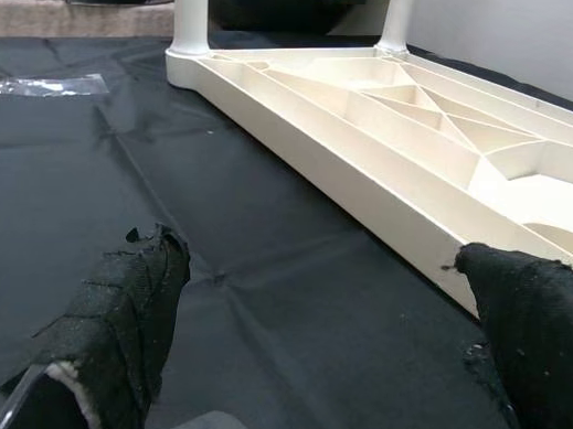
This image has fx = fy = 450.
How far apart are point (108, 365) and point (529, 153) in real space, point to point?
39.7 centimetres
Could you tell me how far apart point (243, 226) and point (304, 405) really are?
12.8 centimetres
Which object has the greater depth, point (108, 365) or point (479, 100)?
Point (479, 100)
